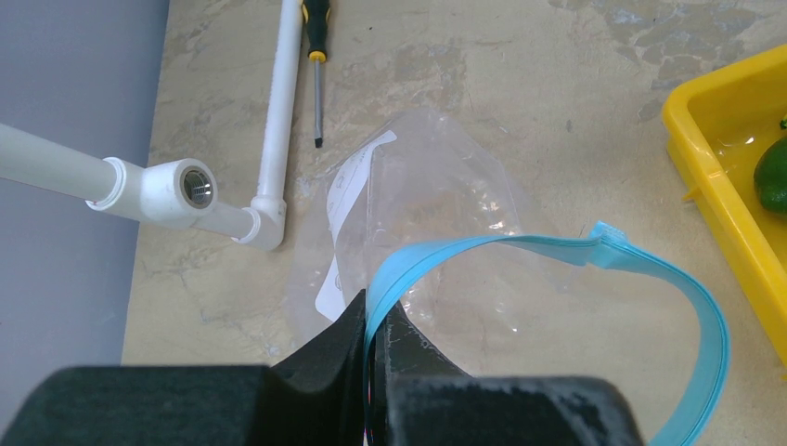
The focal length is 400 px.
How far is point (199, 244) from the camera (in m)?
0.430
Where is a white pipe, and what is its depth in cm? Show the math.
Pixel: (39, 163)
Edge pixels: (45, 189), (60, 145)
Size in pixels = √((60 - 45)² + (189 - 145)²) = 46 px
Actual size ≈ 2.4 cm
Distance from the camera = focal length · actual size / size in pixels = 400 · 2.4 / 46 = 20.9 cm
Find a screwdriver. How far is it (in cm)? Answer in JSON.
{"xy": [318, 51], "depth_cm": 41.9}
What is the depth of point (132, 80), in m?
0.508
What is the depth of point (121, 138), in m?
0.485
